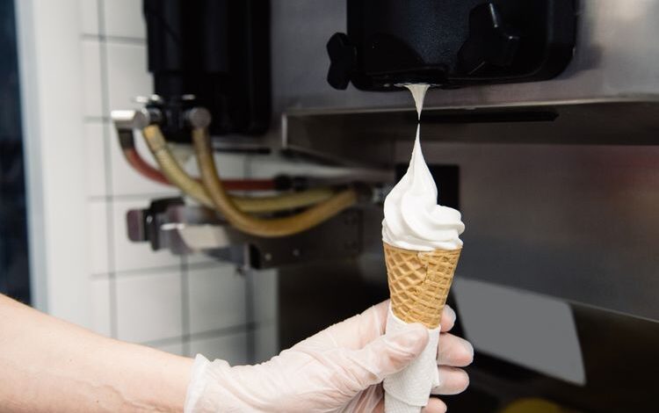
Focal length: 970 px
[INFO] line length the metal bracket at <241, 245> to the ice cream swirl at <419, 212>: 36.4 cm
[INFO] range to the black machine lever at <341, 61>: 65.4 cm
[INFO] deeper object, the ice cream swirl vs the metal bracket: the metal bracket
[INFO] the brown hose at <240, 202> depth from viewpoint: 89.2 cm
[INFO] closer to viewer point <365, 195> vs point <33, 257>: point <365, 195>
